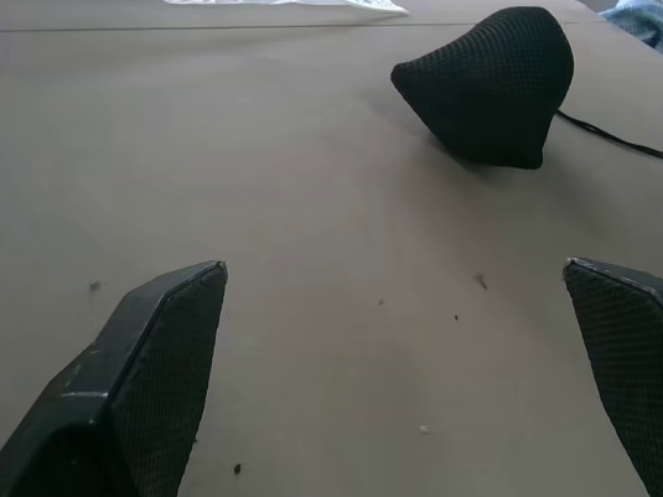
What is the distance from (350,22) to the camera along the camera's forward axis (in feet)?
1.092

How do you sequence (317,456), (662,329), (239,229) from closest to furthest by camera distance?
(662,329) → (317,456) → (239,229)

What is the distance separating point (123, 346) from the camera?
0.065 metres

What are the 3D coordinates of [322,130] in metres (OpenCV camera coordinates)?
(-0.004, -0.056, 0.233)

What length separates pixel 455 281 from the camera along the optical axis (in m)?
0.190

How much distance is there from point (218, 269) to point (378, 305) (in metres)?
0.083

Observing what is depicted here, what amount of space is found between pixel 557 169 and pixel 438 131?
0.086m

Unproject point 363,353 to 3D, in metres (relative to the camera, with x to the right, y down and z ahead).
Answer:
(0.010, 0.033, 0.155)

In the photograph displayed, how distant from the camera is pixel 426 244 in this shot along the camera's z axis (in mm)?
201

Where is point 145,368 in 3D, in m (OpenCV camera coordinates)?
(-0.024, 0.016, 0.065)

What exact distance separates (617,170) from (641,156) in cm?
4.8

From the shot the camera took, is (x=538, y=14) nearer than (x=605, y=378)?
No

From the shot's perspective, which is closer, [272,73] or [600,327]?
[600,327]

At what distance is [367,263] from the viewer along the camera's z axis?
0.183 m

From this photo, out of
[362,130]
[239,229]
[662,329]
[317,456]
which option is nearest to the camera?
[662,329]

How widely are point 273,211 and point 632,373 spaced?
134 millimetres

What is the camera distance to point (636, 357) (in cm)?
7.6

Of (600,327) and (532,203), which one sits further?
(532,203)

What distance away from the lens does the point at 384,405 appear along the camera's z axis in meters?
0.144

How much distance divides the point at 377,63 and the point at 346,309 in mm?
199

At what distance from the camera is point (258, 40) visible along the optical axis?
0.900 ft

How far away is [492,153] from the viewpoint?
0.865 feet

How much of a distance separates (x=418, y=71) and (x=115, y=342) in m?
0.228
